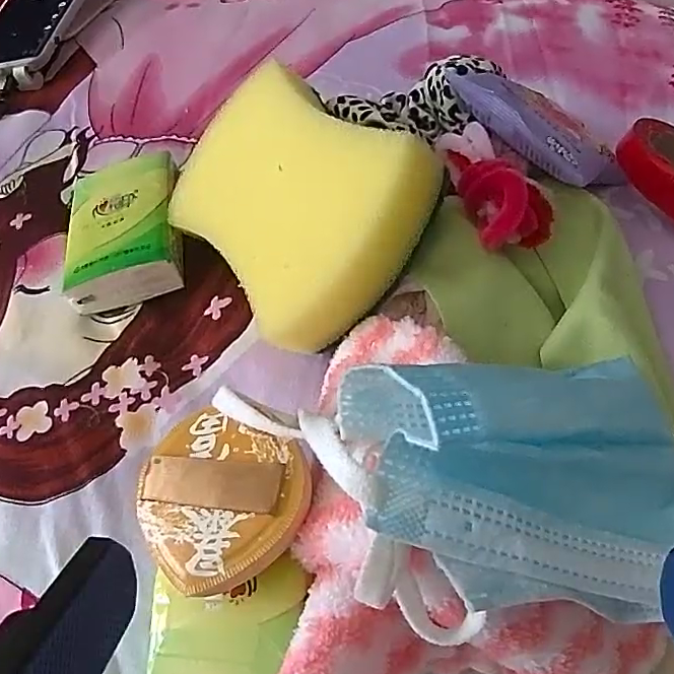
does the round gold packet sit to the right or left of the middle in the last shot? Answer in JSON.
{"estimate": "left"}
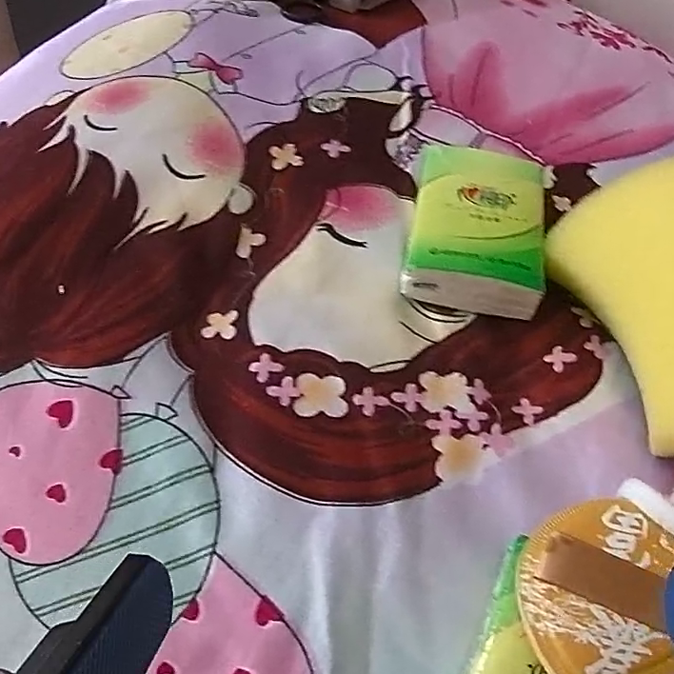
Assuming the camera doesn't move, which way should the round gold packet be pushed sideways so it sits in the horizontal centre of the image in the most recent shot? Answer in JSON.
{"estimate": "left"}
